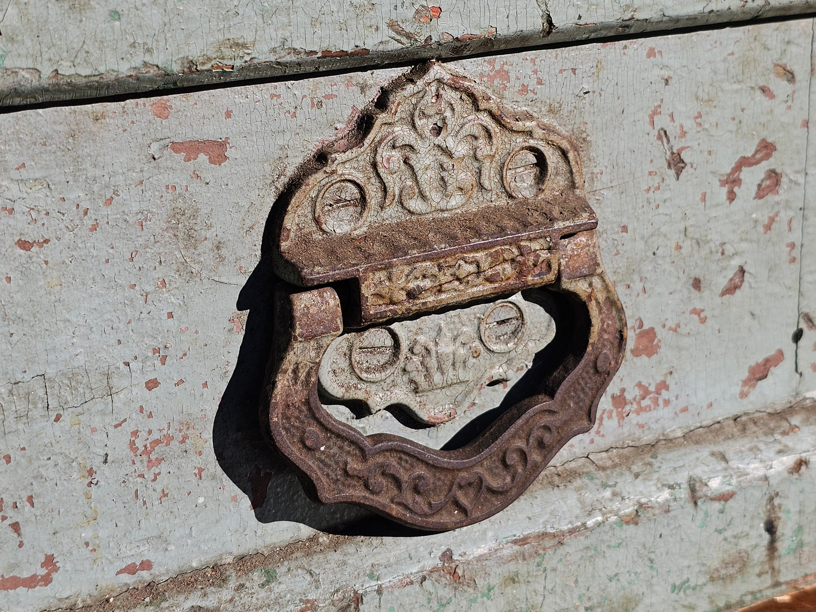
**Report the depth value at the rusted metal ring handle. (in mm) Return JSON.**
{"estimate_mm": 371}

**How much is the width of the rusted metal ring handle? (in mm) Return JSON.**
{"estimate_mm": 97}

